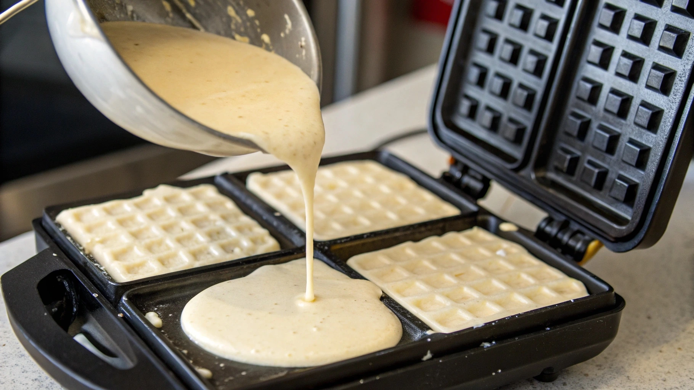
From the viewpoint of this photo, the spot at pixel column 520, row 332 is 22 inches away.
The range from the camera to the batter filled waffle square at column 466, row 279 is 25 inches.
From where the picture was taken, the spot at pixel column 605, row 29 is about 26 inches away.
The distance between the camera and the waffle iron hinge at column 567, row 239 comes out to 26 inches.
